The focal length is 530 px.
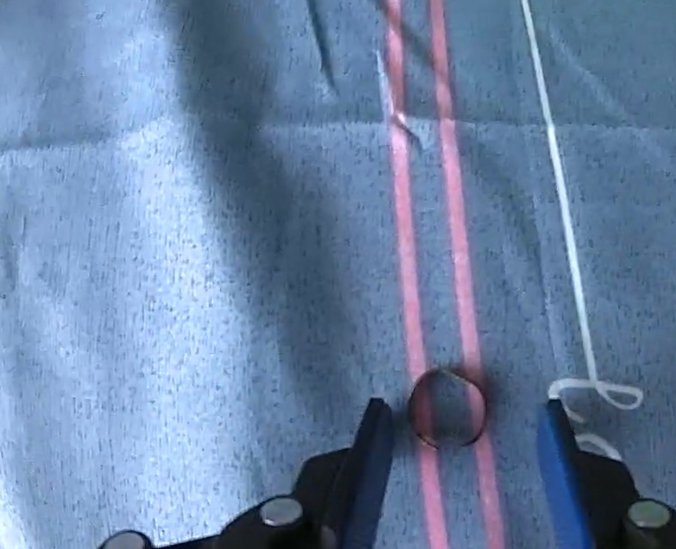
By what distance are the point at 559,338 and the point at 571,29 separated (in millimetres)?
107

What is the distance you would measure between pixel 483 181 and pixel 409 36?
0.186ft

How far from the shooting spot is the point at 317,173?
149 millimetres

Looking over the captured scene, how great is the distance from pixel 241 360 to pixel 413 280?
50mm

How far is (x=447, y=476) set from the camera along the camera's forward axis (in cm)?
12.3

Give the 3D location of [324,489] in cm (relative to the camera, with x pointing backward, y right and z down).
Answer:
(-8.6, -0.4, 3.6)

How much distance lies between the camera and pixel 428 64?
15.5 centimetres

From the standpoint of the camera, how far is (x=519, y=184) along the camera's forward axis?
0.142 metres

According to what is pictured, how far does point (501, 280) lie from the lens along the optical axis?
135 millimetres

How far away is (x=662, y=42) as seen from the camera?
0.150 meters

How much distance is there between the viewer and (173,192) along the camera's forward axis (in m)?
0.150

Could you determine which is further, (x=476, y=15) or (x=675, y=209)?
(x=476, y=15)

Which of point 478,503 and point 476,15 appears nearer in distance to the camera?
point 478,503

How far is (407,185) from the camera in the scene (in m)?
0.145

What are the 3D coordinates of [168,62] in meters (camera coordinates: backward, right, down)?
(-0.163, -0.060, -0.069)

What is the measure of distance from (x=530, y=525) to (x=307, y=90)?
13.9cm

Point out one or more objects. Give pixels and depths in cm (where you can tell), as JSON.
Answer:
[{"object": "blue striped cloth", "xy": [117, 248], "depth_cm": 15.1}, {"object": "dark band ring", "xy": [449, 409]}]

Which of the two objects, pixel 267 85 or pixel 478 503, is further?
pixel 267 85
